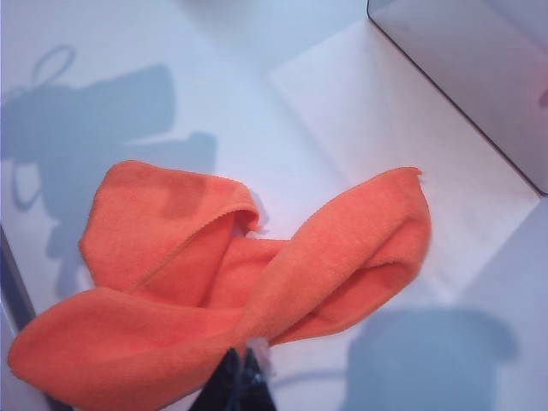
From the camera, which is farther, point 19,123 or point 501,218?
point 19,123

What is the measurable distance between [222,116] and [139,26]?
5.27 inches

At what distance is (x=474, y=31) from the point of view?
23.5 cm

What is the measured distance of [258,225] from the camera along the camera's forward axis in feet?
0.883

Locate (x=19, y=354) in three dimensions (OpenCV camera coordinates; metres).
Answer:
(-0.161, 0.093, 0.241)

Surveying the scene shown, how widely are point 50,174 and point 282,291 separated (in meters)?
0.236

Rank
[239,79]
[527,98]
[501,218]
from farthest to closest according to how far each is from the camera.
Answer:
[239,79] > [501,218] > [527,98]

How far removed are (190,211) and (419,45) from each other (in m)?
0.204

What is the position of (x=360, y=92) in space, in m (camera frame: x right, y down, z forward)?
(0.063, -0.087, 0.302)

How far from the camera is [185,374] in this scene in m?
0.218

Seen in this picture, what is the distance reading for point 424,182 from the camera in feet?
0.888

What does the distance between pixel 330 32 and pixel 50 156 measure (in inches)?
10.23

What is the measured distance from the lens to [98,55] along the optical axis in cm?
36.2

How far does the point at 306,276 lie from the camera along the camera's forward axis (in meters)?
0.220

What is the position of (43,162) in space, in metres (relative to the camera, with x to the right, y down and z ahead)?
(-0.202, -0.036, 0.335)

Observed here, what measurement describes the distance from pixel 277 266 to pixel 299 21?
220mm

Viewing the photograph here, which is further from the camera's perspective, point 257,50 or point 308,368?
point 257,50

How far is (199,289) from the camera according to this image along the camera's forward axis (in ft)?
0.808

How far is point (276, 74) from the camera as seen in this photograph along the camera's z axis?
0.321m

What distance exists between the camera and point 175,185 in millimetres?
294

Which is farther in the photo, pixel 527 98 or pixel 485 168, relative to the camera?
pixel 485 168

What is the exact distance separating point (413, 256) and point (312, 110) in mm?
138

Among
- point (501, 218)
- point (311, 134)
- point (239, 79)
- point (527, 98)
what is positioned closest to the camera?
point (527, 98)
